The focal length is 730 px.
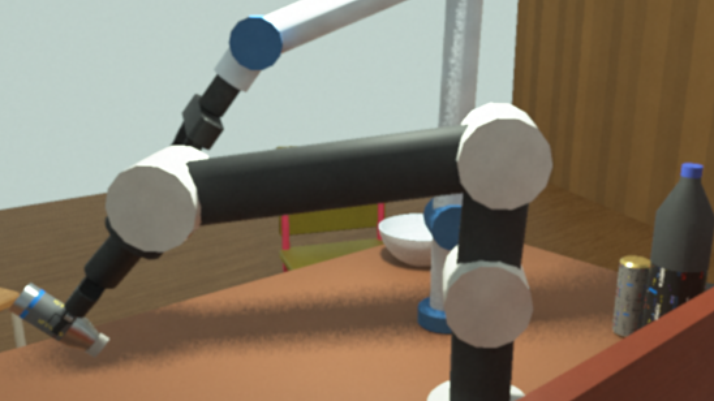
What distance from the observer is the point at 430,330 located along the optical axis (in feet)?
4.020

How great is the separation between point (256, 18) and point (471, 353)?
0.557 m

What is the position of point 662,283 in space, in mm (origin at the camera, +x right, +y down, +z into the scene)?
(473, 127, 1086)

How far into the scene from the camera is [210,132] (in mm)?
1079

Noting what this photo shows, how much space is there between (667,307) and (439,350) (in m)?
0.364

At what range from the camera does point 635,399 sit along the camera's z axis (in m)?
0.428

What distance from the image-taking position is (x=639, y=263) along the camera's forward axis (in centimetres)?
116.2

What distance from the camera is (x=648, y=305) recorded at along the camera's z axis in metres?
1.119

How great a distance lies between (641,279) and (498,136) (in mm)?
521

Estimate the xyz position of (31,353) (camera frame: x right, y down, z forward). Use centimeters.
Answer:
(-50.6, 24.1, 117.8)

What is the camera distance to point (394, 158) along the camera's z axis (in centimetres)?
83.6

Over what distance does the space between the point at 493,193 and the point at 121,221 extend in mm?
431

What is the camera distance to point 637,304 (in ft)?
3.840

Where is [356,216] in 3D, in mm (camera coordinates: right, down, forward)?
(1, 64, 2844)

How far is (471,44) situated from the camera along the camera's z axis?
1115 mm

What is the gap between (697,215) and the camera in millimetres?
1045
